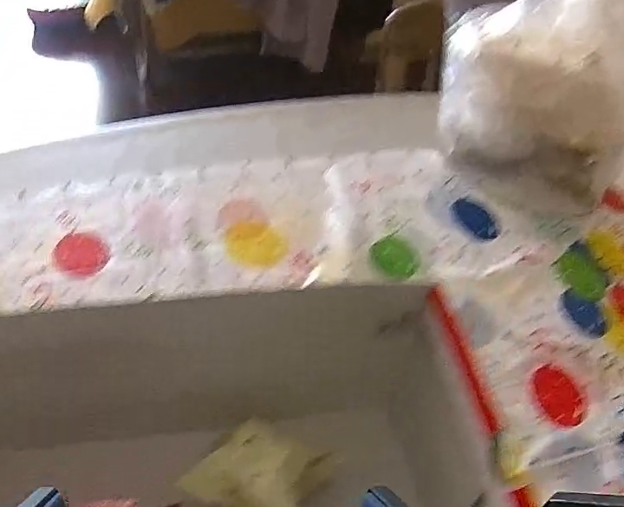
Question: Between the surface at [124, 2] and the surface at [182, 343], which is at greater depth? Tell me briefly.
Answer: The surface at [124, 2] sits farther back.

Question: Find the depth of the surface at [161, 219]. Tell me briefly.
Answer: Looks like 49.6 cm.

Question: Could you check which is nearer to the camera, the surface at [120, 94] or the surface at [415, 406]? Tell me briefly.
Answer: The surface at [415, 406], it seems.

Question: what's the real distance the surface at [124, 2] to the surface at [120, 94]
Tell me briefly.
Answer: Around 33.6 cm, point to point.

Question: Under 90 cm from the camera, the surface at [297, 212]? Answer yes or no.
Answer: Yes.

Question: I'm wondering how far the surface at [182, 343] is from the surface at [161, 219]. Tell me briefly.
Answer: Straight line: 20.4 cm.

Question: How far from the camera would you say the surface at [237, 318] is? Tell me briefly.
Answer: Somewhere near 31.1 cm.

